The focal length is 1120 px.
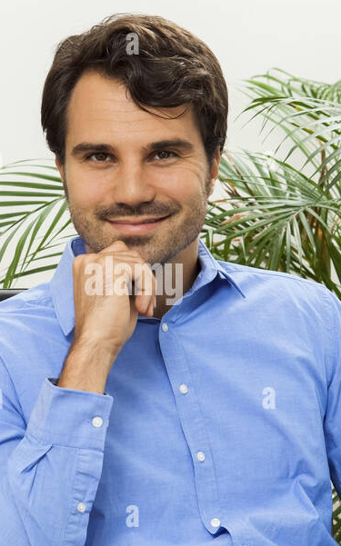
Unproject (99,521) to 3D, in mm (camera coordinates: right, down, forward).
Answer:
(-87, 305, 1362)

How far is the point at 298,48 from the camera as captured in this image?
11.9 ft

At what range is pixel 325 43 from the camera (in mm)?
3651

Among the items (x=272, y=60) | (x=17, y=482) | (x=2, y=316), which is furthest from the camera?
(x=272, y=60)

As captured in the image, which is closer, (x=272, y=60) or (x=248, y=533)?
(x=248, y=533)

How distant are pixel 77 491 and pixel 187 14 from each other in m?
2.49

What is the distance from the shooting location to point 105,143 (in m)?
1.50

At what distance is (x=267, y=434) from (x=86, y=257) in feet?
1.09

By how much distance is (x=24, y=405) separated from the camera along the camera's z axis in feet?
4.59

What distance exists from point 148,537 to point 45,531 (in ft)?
0.63

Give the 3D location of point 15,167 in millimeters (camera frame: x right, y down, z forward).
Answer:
(-456, -310, 3307)

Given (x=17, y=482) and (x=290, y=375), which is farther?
(x=290, y=375)

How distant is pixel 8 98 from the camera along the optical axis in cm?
333

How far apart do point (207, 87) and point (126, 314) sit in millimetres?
382

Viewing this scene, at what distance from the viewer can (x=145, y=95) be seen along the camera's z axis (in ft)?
4.93

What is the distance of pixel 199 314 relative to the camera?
1.56m

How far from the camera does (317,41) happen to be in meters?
3.64

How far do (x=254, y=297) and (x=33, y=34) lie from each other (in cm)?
197

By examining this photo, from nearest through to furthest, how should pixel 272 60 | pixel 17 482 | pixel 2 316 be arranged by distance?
pixel 17 482
pixel 2 316
pixel 272 60

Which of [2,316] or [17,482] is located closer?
[17,482]

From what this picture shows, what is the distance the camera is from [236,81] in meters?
3.55

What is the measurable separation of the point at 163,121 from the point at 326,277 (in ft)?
2.86

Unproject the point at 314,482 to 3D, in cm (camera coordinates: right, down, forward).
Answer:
(19, 28, 148)
